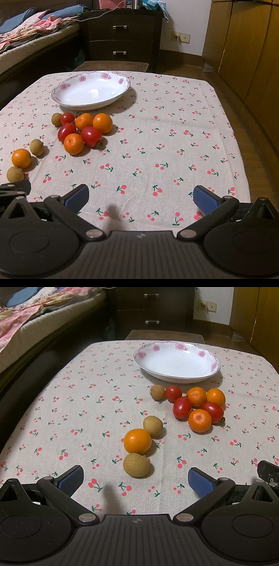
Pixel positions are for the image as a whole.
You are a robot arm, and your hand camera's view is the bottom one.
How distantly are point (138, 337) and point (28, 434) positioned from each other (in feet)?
1.595

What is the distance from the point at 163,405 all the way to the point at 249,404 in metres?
0.178

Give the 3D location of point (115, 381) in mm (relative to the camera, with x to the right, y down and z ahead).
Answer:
(-48, -91, 326)

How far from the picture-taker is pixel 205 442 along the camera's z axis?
0.744 ft

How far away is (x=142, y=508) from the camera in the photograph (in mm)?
171

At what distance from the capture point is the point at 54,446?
227 mm

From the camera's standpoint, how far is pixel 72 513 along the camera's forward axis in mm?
63

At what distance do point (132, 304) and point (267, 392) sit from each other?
1.000m

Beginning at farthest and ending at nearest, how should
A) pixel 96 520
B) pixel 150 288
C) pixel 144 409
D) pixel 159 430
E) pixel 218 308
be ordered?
1. pixel 218 308
2. pixel 150 288
3. pixel 144 409
4. pixel 159 430
5. pixel 96 520

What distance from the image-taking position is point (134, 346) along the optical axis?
0.448m

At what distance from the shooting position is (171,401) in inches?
11.11

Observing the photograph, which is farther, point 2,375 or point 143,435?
point 2,375

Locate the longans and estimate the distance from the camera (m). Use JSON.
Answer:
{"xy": [136, 465], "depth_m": 0.183}

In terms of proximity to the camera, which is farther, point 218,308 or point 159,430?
point 218,308

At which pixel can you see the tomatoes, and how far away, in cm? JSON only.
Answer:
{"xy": [182, 407], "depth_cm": 24.2}

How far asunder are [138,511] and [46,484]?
118 mm

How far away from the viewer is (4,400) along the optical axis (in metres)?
0.239

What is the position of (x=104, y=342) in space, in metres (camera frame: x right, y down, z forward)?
(-0.113, -0.276, 0.489)

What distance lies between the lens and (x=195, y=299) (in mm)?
1089
